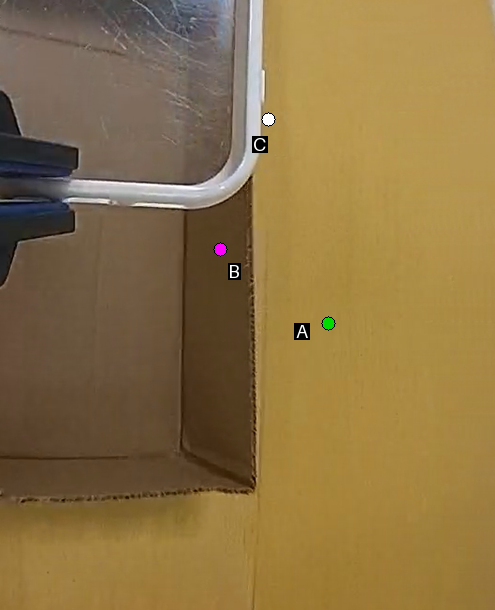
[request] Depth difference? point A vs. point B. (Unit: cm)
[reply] approximately 9.8 centimeters
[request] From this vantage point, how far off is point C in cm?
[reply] approximately 40.8 centimeters
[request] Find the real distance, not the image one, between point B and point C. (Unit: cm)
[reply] approximately 13.0 centimeters
